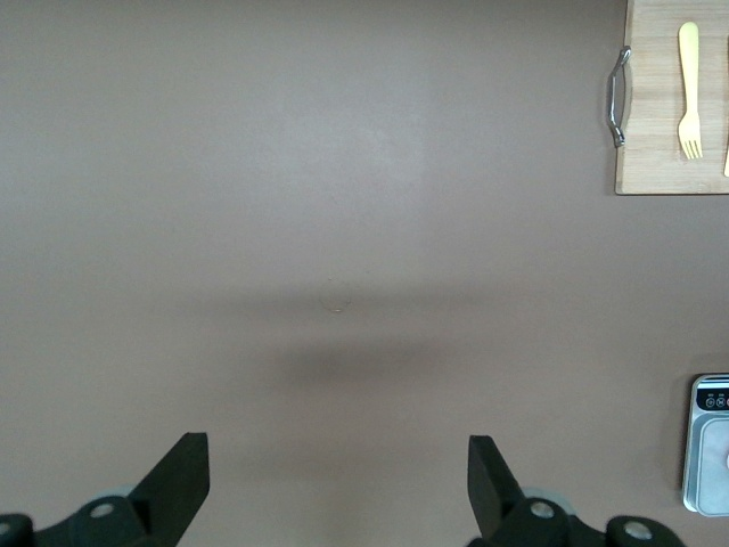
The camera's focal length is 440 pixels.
Query: Estimate depth: pixel (273,144). Answer in centimetres. Round it.
Result: Pixel (273,144) sits about 55 cm away.
Query: I need to know if pixel (600,362) is closer than 100 cm to the camera.
Result: Yes.
Query: I'd like the distance from the camera to pixel (366,277). Answer in centimetres. Round it.
Result: Depth: 58 cm.
Query: I want to know how far pixel (235,382) is from the camera. Answer in centimetres. Round it.
Result: 59 cm or so.
Query: How far from the camera would you say pixel (164,398) is? Answer in centimetres. Round it.
Result: Estimated at 59 cm.
Query: I'm wondering how far pixel (273,144) is from pixel (366,277). Answer in centimetres. Round it.
Result: I get 20 cm.
Query: Please report the distance between the lens and pixel (387,286). Answer in centimetres. Round it.
Result: Around 58 cm.
Query: Does pixel (276,223) fall at a range of less than 80 cm from the camera?
Result: Yes.
